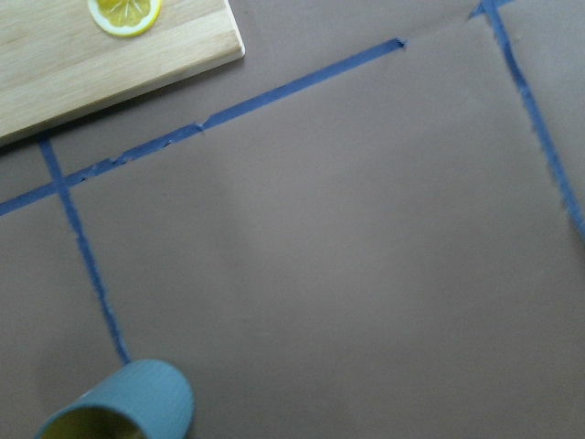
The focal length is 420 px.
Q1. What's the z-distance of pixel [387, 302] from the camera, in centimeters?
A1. About 35.6 centimeters.

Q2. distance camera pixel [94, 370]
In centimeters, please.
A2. About 35.4 centimeters.

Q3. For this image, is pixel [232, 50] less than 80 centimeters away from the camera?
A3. Yes.

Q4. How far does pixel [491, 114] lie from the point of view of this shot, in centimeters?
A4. About 36.1 centimeters.

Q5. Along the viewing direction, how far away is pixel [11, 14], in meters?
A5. About 0.346 meters.

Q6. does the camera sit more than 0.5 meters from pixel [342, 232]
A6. No.

